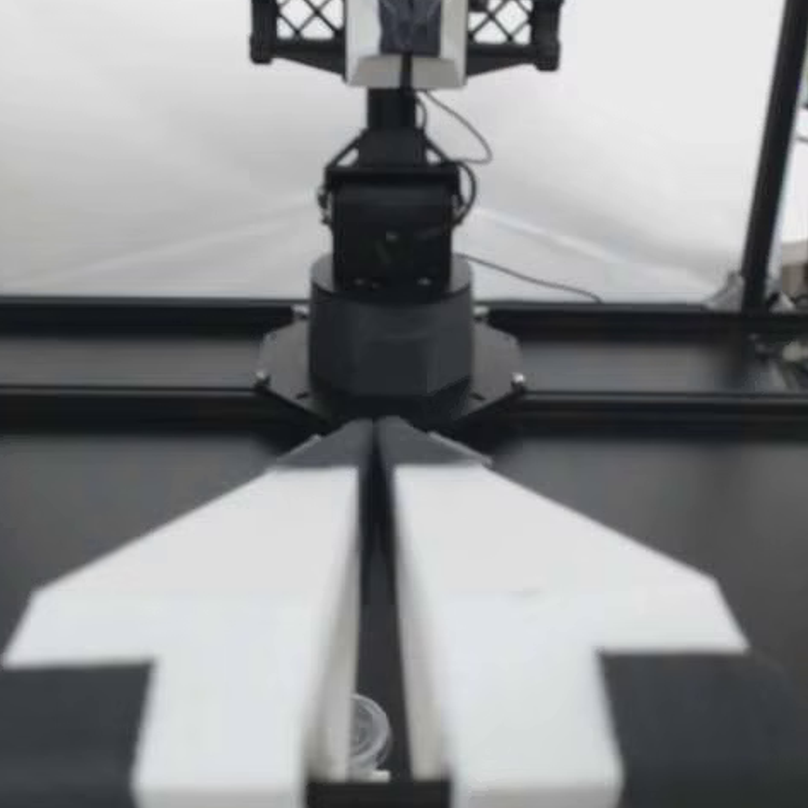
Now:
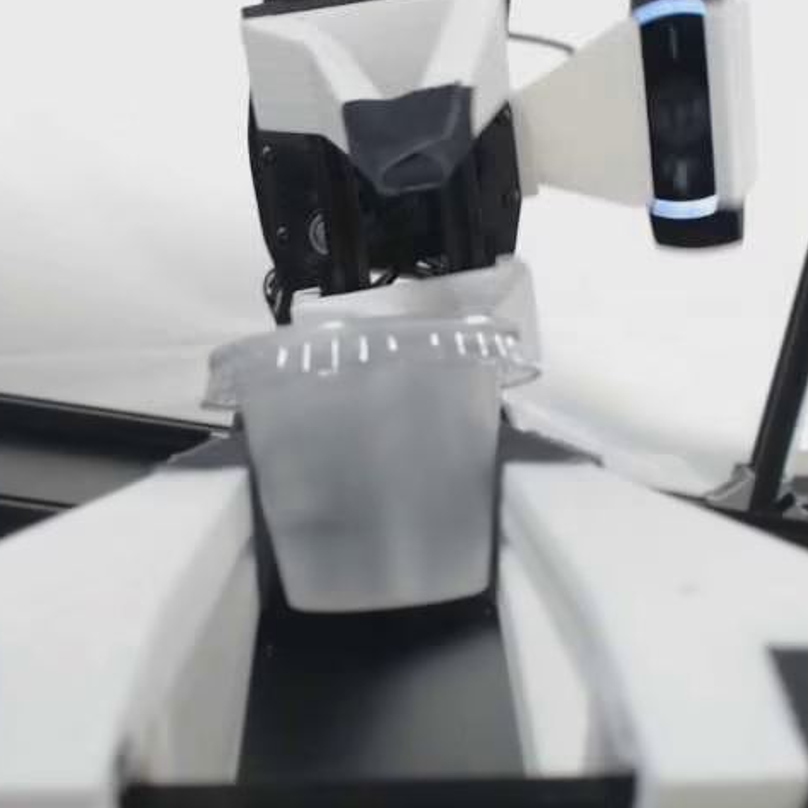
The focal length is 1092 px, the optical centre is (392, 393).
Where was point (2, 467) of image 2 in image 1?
[141, 361]
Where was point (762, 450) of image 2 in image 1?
[746, 258]
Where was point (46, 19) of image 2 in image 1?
out of view
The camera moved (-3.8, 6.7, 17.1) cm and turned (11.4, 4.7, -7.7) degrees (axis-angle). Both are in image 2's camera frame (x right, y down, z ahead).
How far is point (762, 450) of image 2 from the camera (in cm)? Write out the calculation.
In image 1: (746, 258)
Lens distortion: small
With the camera's turn undone = (746, 258) rotated by (-11.4, -4.7, 7.7) degrees = (649, 518)
Disparity in x = 649 − 762 = -113 px
Pixels from centre = 649 − 392 = 257 px
Depth = (focal length × move right − pixels from centre × move ahead) / disparity = (1092 × (-3.8) − 257 × 17.1) / (-113) = (-4149.6 − 4394.7) / (-113) = -8544.3 / (-113) = 75.6 cm
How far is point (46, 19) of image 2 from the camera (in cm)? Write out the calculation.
In image 1: out of view, so can't triangulate
Estimated depth ≈ 79.4 cm
